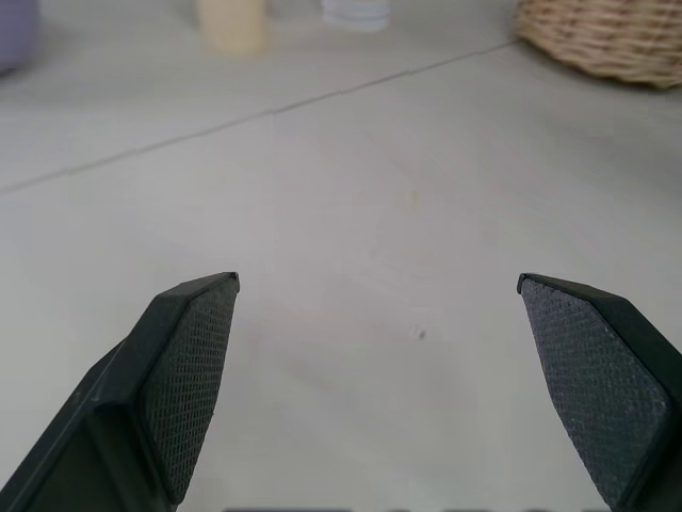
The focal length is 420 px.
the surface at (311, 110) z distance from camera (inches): 11.8
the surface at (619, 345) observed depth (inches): 2.6
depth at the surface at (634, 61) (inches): 14.2
